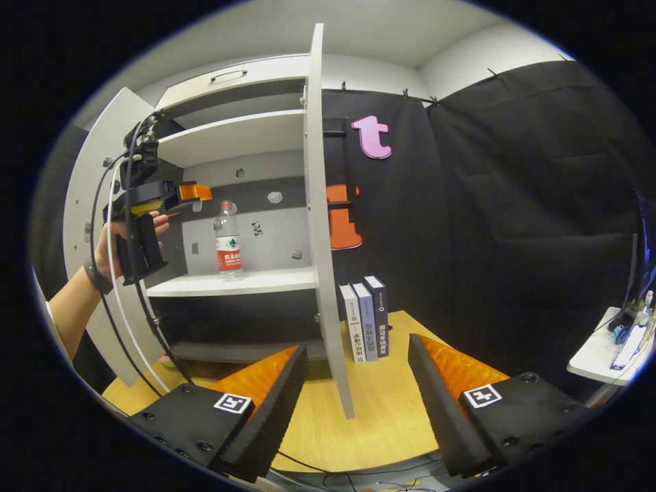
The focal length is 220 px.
Query: How far does the spot at pixel (x=247, y=194) lie from the point of view of this shot? Answer in a sentence.
Result: The camera sees the spot at pixel (x=247, y=194) at a depth of 0.708m.
Query: Determine the distance from the spot at pixel (x=512, y=251) to the spot at pixel (x=247, y=194). Answer in a sentence.
Result: The real-world distance between the spot at pixel (x=512, y=251) and the spot at pixel (x=247, y=194) is approximately 1.063m.
Query: The spot at pixel (x=410, y=402) closer than the spot at pixel (x=197, y=174)? Write 1 for yes and 0 for no.
Result: 1
Query: From the camera, how far is the spot at pixel (x=350, y=254)? Answer in a sentence.
Result: The spot at pixel (x=350, y=254) lies at roughly 0.880m from the camera.
Query: Report the depth value at the spot at pixel (x=512, y=251). Answer in a sentence.
Result: The spot at pixel (x=512, y=251) lies at roughly 0.665m from the camera.
Query: Estimate the real-world distance between the spot at pixel (x=410, y=402) and the spot at pixel (x=197, y=174). Answer in a sentence.
Result: The distance from the spot at pixel (x=410, y=402) to the spot at pixel (x=197, y=174) is 1.061m.
Query: depth of the spot at pixel (x=485, y=272)
Answer in a sentence.
Result: Judging by eye, the spot at pixel (x=485, y=272) is 0.788m from the camera.
